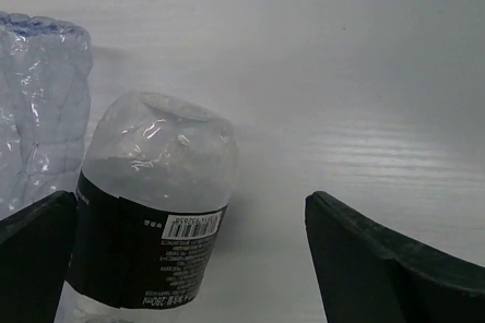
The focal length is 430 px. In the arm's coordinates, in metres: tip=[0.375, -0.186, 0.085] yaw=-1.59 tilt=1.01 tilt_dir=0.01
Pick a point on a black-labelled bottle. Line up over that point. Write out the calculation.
Black-labelled bottle: pixel (151, 236)
Where the gripper would land: (191, 201)
Offset right in the picture ~ -0.015 m
Offset up in the picture ~ -0.012 m
Picture right, in the arm's axes = (cos(yaw), sin(yaw)) = (cos(-1.59), sin(-1.59)) = (-0.019, -1.000)
Picture up, in the arm's axes = (-sin(yaw), cos(yaw)) = (1.000, -0.019)
Move = offset right * picture right + offset up * picture up = -0.015 * (-0.019, -1.000) + (-0.012) * (1.000, -0.019) = (-0.012, 0.015) m
Target = tip + move = (0.375, -0.186) + (-0.012, 0.015) = (0.363, -0.171) m
Length of the move = sqrt((-0.012)**2 + 0.015**2) = 0.019 m
Lined up already (within 0.02 m)? 0.019 < 0.02, so yes
